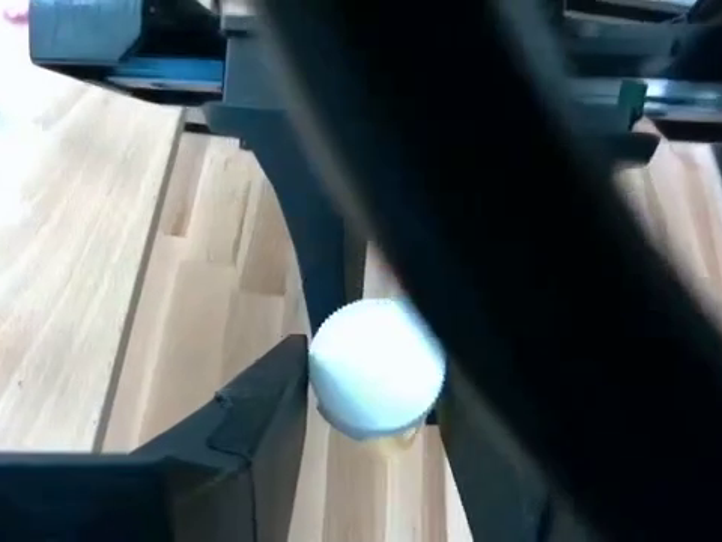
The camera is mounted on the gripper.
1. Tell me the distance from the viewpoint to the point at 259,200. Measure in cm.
43.7
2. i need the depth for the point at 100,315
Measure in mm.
226
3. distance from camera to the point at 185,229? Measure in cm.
41.2
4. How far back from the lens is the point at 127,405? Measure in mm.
344
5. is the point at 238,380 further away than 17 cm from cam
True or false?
False.
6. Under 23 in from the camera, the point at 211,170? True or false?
True.
